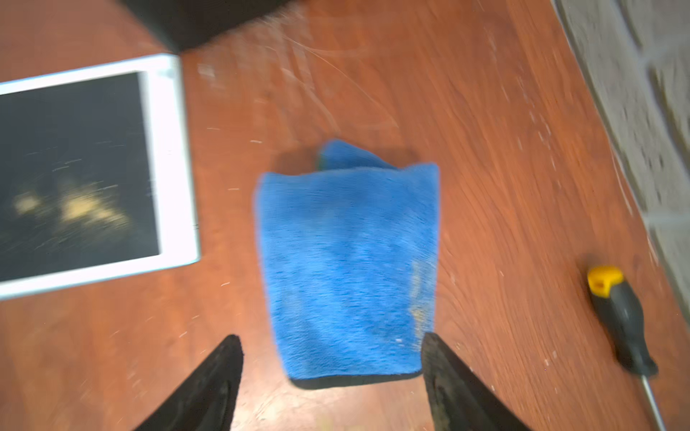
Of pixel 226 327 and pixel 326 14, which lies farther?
pixel 326 14

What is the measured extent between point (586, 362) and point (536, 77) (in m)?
0.26

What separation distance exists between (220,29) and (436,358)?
11.48 inches

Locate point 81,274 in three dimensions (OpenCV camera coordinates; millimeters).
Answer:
(-231, 51, 218)

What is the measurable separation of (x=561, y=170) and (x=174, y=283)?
1.254 feet

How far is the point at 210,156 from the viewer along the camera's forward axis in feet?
0.76

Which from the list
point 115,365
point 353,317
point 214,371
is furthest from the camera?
point 115,365

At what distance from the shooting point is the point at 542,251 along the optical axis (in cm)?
22.9

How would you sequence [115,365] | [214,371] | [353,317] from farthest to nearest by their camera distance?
[115,365] → [353,317] → [214,371]

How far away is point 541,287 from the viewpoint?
0.23m

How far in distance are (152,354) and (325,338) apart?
0.532ft

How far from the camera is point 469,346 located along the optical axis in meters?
0.22

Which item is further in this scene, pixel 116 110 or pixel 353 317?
pixel 116 110

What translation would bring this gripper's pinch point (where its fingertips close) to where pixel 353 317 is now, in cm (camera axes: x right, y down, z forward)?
(1.2, 2.2, 8.6)

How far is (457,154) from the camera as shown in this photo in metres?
0.24

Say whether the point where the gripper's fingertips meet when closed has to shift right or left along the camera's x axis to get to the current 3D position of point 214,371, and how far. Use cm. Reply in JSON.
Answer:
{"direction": "left", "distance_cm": 3.8}

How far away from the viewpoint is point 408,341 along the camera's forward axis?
7.28 inches

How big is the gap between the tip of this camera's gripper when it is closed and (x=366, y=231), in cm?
9.7

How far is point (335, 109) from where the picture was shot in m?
0.24

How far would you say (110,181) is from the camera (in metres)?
0.23

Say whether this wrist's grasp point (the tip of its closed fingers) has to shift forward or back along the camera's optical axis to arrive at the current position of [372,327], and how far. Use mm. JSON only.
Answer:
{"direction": "forward", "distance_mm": 87}

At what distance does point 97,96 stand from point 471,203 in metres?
0.37

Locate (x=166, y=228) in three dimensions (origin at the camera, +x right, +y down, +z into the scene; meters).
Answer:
(-0.157, 0.013, 0.223)

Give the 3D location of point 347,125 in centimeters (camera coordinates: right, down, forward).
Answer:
(1.0, -8.0, 23.6)

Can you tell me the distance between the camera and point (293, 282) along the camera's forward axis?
7.31 inches

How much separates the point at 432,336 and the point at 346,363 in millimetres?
118

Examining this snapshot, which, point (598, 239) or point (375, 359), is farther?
point (598, 239)
